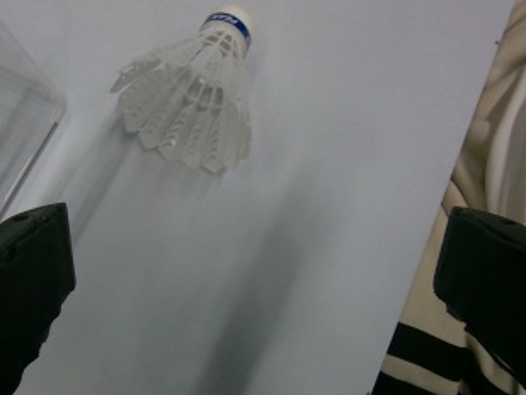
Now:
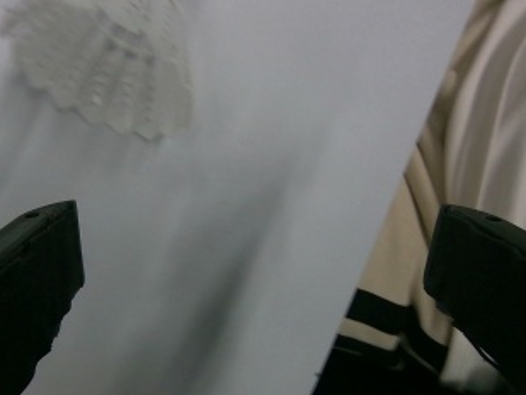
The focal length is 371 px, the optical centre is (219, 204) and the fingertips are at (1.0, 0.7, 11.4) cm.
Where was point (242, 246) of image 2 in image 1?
[290, 267]
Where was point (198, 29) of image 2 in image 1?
[255, 87]
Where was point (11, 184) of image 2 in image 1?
[102, 209]
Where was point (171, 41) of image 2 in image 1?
[233, 97]
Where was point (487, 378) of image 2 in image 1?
out of view
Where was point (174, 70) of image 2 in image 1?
[236, 113]
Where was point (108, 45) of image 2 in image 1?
[184, 101]
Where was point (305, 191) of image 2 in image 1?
[348, 219]
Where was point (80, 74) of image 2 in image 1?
[163, 123]
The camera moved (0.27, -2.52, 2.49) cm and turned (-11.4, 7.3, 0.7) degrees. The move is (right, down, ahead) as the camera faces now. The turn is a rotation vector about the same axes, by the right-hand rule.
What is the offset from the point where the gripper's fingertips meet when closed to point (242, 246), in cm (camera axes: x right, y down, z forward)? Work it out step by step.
In image 1: (290, 267)
Lens distortion: small
Corrected for the turn = (290, 267) rotated by (11.4, -7.3, -0.7) degrees = (241, 192)
Parallax in y = 192 - 246 = -54 px
Pixels from centre = 192 - 204 = -12 px
Depth = (focal length * move down - pixels from centre * move ahead) / parallax = (371 * (-2.52) - (-12) * 2.49) / (-54) = (-934.92 - (-29.88)) / (-54) = -905.04 / (-54) = 16.8 cm
Right of the camera = (x - centre x) * depth / focal length = (242 - 219) * 16.8 / 371 = 1.0 cm
Down from the camera = (y - centre y) * depth / focal length = (246 - 204) * 16.8 / 371 = 1.9 cm
Offset = (right, down, depth) - fingertips = (1.0, 1.9, 16.8) - (1.0, 0.7, 11.4) = (0.0, 1.2, 5.4) cm
Is that point where the fingertips would close? no
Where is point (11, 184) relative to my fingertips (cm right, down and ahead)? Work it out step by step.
In image 1: (102, 209)
Lens distortion: small
Corrected for the turn = (102, 209) rotated by (11.4, -7.3, -0.7) degrees = (44, 134)
Parallax in y = 134 - 184 = -50 px
Pixels from centre = 134 - 204 = -70 px
Depth = (focal length * move down - pixels from centre * move ahead) / parallax = (371 * (-2.52) - (-70) * 2.49) / (-50) = (-934.92 - (-174.3)) / (-50) = -760.62 / (-50) = 15.2 cm
Right of the camera = (x - centre x) * depth / focal length = (11 - 219) * 15.2 / 371 = -8.5 cm
Down from the camera = (y - centre y) * depth / focal length = (184 - 204) * 15.2 / 371 = -0.8 cm
Offset = (right, down, depth) - fingertips = (-8.5, -0.8, 15.2) - (1.0, 0.7, 11.4) = (-9.5, -1.5, 3.8) cm
Is that point where the fingertips would close? no
